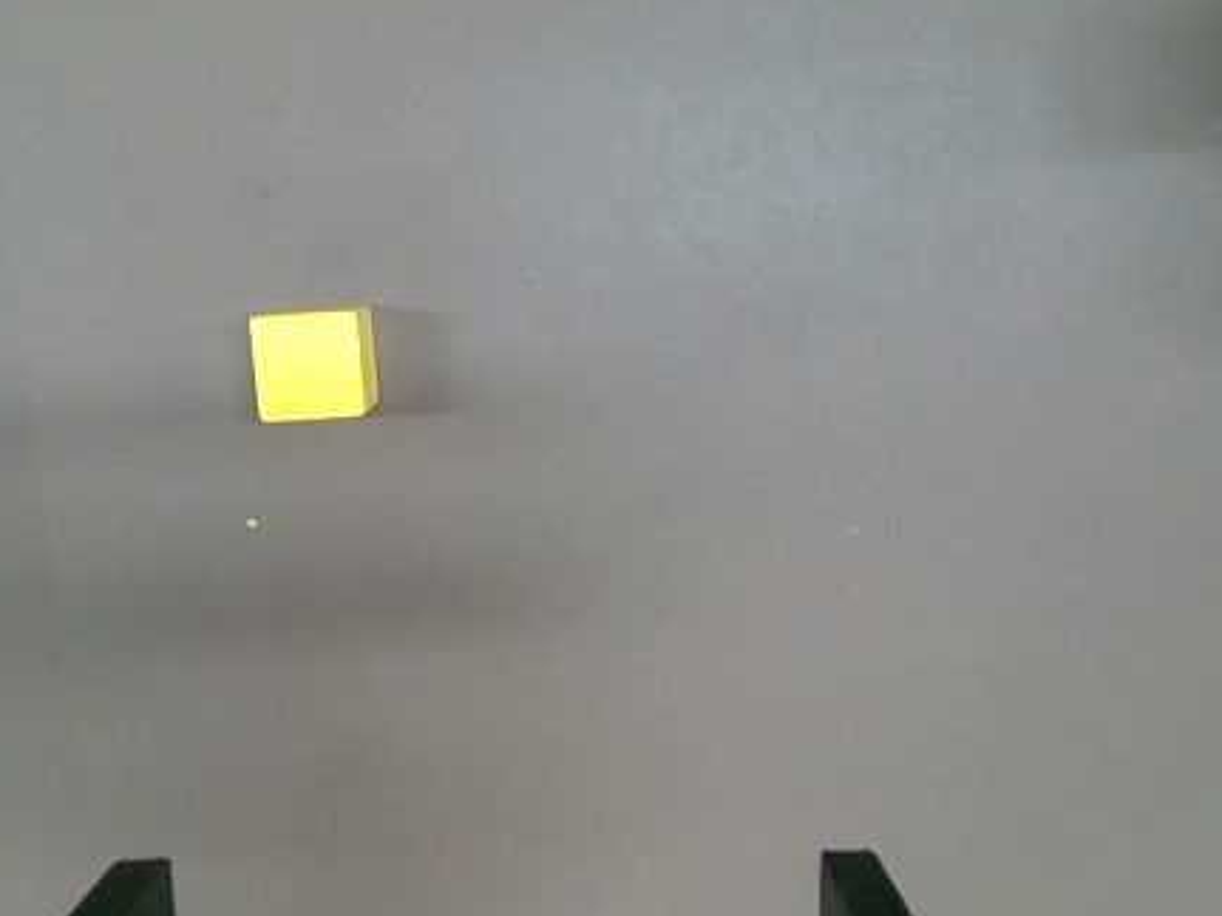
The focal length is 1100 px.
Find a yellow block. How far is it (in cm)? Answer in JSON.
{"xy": [316, 355], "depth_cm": 49.9}
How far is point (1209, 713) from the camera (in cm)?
58.3
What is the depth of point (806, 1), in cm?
52.2
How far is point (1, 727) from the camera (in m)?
0.597
